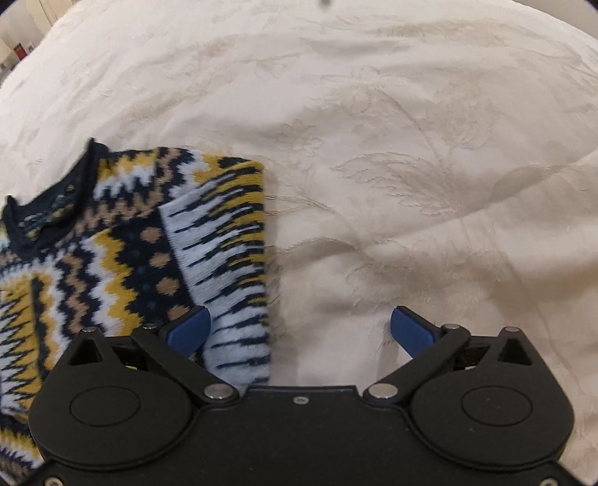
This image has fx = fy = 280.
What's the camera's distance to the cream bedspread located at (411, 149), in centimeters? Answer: The camera is 14.2 centimeters from the cream bedspread located at (411, 149).
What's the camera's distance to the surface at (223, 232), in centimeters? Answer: The camera is 13.5 centimeters from the surface at (223, 232).
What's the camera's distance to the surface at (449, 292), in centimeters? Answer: The camera is 12.0 centimeters from the surface at (449, 292).
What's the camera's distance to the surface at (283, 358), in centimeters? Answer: The camera is 12.2 centimeters from the surface at (283, 358).
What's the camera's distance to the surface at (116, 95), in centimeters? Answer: The camera is 20.4 centimeters from the surface at (116, 95).
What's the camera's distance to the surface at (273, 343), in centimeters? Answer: The camera is 12.4 centimeters from the surface at (273, 343).
